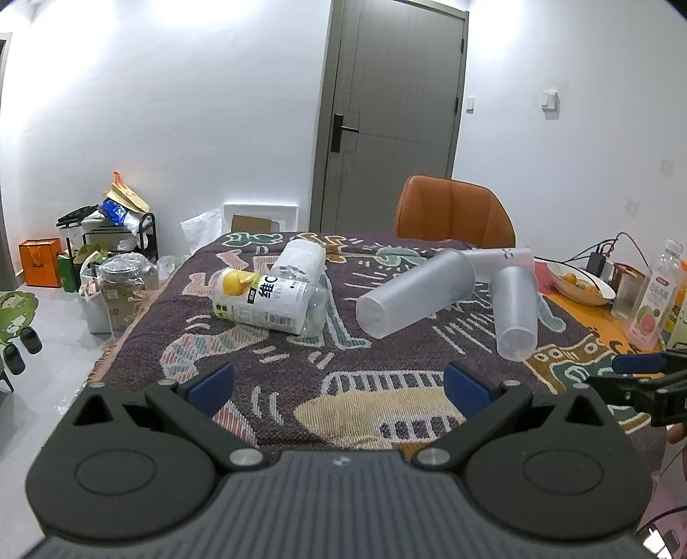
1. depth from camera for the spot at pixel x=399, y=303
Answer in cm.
The estimated depth of the spot at pixel x=399, y=303 from the camera is 38.3 cm.
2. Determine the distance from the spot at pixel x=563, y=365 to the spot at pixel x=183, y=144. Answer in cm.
A straight line from the spot at pixel x=563, y=365 to the spot at pixel x=183, y=144 would be 198.6 cm long.
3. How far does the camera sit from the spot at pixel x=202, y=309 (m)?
Looking through the camera, the spot at pixel x=202, y=309 is about 0.391 m away.
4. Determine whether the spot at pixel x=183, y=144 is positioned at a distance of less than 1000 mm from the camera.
nope
